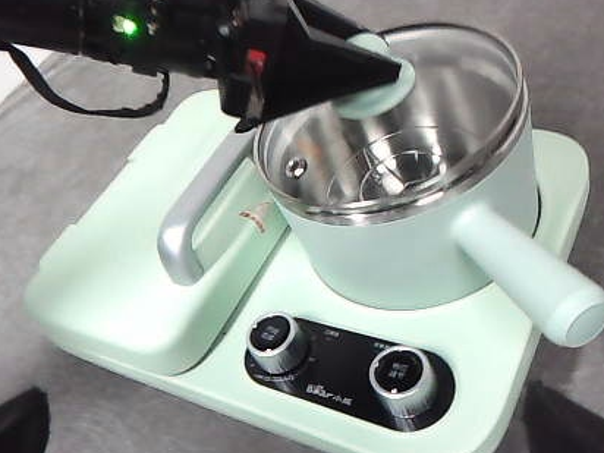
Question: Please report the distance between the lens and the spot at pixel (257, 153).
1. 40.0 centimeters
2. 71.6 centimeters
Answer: 1

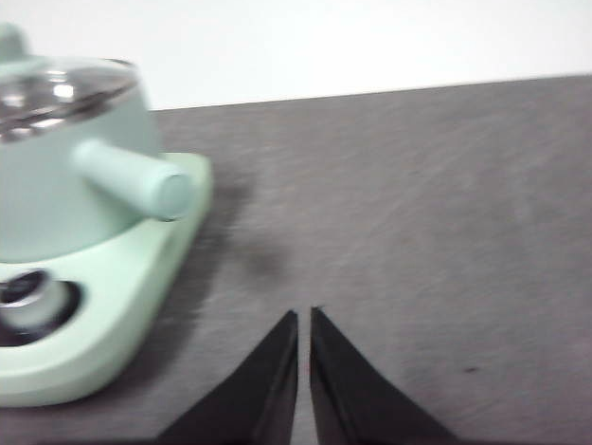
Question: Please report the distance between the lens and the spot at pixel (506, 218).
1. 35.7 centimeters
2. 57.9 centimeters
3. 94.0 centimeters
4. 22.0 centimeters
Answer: 1

